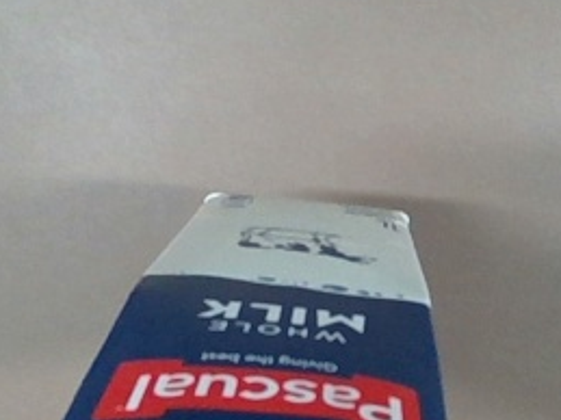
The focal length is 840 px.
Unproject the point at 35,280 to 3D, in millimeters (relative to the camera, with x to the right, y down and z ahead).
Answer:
(-126, 37, 436)

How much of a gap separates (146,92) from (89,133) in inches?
1.39

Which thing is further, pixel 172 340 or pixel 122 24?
pixel 122 24

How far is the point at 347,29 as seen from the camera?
16.44 inches

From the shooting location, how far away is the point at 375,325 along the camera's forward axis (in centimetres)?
18.3

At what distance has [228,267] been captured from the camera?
0.695 feet

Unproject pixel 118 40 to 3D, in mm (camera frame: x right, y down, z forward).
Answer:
(-80, -83, 422)

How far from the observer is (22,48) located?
42.4cm

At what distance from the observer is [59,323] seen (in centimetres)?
43.8

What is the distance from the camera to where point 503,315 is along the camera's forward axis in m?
0.43

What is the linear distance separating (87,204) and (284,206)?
0.547ft

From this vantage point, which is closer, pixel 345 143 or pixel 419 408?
pixel 419 408

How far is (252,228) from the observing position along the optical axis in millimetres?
255

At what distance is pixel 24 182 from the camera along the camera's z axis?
0.43m

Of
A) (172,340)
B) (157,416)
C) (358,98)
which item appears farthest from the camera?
(358,98)

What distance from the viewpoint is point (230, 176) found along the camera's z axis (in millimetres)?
427

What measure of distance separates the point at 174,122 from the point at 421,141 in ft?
0.41

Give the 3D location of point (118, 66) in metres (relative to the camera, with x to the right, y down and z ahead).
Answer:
(-0.080, -0.071, 0.423)

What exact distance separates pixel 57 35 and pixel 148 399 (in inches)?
12.38

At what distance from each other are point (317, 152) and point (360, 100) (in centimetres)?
3.4

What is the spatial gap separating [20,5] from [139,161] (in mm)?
95

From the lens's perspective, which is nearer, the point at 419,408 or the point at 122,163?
the point at 419,408

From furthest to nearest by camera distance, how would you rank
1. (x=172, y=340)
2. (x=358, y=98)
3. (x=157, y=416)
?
(x=358, y=98) > (x=172, y=340) > (x=157, y=416)
